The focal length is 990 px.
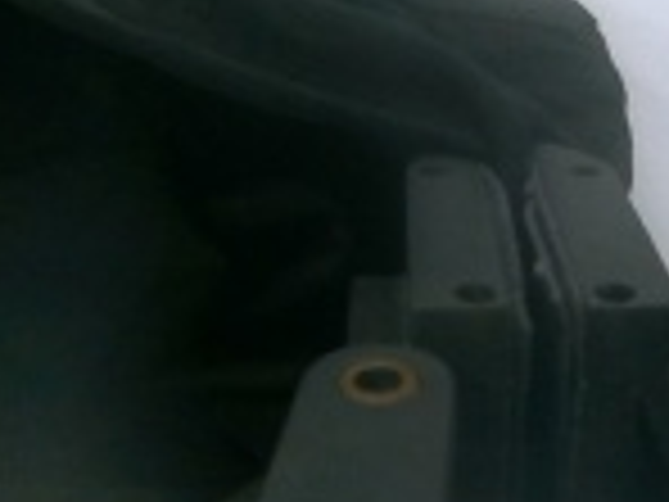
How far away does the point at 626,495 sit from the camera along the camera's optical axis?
8.1 cm

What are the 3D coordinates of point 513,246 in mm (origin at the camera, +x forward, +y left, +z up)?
(88, -16, 0)

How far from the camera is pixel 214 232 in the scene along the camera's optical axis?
168mm

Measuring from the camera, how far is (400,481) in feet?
0.204

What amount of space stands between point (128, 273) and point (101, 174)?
0.057 ft

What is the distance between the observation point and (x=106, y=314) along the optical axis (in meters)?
0.167

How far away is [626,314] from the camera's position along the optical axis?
7.8 cm

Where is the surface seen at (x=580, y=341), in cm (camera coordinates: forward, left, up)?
(7.9, -2.0, -0.7)

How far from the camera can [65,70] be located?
0.169 metres

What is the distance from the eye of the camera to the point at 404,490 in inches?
2.43

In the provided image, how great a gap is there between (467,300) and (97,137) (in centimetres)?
10.4

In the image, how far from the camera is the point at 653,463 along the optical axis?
7.5 centimetres

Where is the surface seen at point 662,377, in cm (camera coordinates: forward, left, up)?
(7.2, -2.4, -0.9)

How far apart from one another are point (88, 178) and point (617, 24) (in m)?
0.180

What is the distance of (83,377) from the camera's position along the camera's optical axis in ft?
0.554
